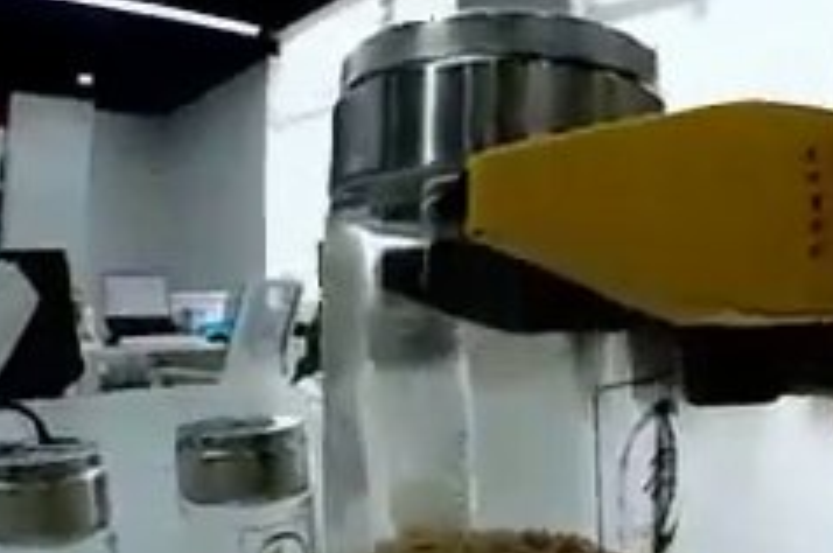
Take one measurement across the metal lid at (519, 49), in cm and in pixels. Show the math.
True size ≈ 4.1 cm
Endpoints: (354, 51), (645, 48)
Apparent size = √((645 - 354)² + (51 - 48)²) = 291 px
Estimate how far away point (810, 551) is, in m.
0.311
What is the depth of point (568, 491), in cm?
8.9
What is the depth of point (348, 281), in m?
0.095
